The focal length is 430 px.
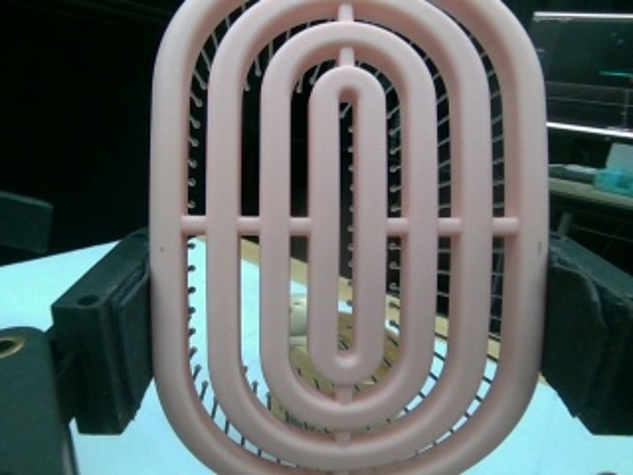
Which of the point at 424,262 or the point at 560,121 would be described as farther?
the point at 560,121

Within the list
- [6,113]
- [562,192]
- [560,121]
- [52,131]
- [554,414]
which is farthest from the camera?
[560,121]

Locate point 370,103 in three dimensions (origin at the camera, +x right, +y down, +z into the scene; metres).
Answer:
(0.010, -0.024, 0.077)

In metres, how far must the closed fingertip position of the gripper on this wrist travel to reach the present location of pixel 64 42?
0.813

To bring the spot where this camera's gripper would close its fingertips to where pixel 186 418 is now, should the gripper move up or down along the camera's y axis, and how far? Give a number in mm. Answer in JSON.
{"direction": "down", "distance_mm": 26}

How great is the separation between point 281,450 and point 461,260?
0.048 m

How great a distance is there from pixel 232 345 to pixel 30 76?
2.683ft

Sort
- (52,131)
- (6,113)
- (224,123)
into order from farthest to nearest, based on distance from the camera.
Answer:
(52,131)
(6,113)
(224,123)

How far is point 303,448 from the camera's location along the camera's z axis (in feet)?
0.255

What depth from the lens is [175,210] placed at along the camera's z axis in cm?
7.0

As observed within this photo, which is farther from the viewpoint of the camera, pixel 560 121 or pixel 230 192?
pixel 560 121

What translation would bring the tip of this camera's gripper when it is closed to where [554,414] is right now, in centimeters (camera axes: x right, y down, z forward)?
(17.9, 13.2, 22.5)

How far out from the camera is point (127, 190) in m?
0.914

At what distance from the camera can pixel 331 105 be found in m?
0.077

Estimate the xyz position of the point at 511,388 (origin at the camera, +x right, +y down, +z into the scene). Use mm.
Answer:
(35, 27, 77)

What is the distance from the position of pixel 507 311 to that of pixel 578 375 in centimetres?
1.4

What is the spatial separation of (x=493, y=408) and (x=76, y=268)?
0.492m

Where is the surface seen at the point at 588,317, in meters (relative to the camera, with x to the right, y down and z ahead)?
(0.042, 0.012, 0.067)

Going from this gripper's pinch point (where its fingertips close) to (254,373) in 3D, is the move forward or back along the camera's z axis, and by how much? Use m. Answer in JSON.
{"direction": "forward", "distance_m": 0.226}

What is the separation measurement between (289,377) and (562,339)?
4.7cm

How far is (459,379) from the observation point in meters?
0.076

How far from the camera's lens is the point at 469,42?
7.6cm

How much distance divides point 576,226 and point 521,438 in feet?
4.558

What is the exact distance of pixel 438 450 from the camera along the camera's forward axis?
0.263 feet

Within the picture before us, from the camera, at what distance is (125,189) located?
35.81 inches

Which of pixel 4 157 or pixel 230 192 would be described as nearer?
pixel 230 192

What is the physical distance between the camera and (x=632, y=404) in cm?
6.5
